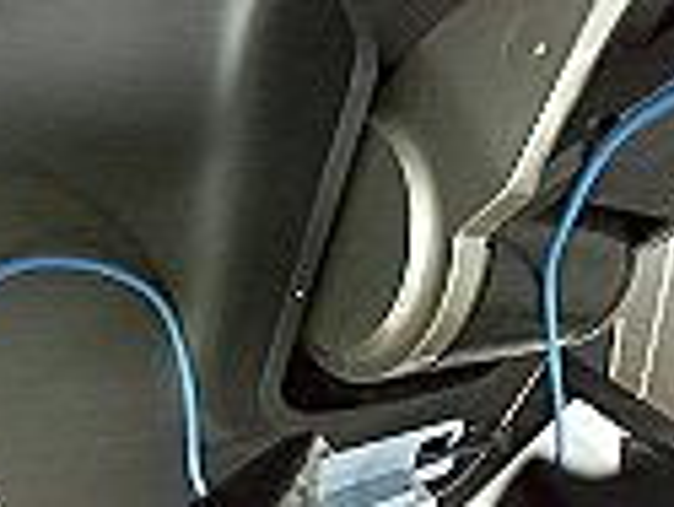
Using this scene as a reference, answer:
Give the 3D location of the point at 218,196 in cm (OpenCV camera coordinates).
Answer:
(-4.9, -2.4, 20.7)

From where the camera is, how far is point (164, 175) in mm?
195

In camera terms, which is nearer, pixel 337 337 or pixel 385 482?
pixel 337 337

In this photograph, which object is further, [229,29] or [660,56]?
[229,29]

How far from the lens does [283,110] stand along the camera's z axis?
0.196 meters

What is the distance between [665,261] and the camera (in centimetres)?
116.0

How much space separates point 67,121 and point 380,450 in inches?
10.47

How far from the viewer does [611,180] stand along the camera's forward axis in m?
0.180

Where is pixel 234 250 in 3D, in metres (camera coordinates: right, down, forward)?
(-0.044, -0.001, 0.213)

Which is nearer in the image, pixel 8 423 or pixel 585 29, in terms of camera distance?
pixel 585 29

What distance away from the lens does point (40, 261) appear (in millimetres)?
166

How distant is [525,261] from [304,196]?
93mm

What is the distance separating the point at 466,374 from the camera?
0.320 metres

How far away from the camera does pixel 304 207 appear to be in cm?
20.0

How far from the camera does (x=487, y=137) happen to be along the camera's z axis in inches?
6.37

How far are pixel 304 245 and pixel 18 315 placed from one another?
0.347 ft

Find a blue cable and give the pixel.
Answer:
(552, 272)

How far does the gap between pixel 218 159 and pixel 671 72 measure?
0.528 feet
